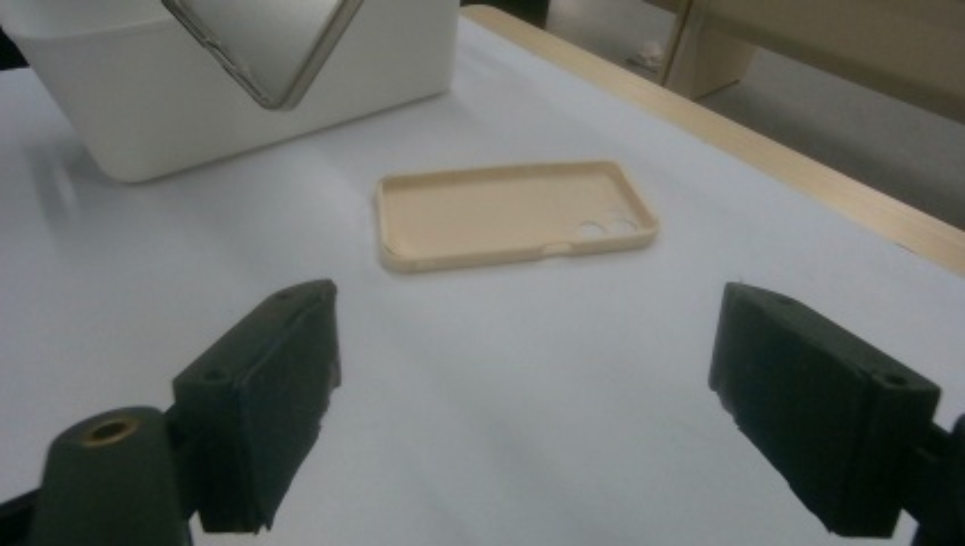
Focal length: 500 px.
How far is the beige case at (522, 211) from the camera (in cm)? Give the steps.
Actual size ≈ 16.6 cm
Edge pixels: (381, 226), (642, 200)
Size in pixels = sqrt((642 - 381)^2 + (226 - 200)^2) = 262 px
Depth = focal length * actual size / size in pixels = 500 * 16.6 / 262 = 31.7 cm
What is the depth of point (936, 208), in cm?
151.4
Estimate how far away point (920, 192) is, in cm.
157.1
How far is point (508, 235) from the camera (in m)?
0.30
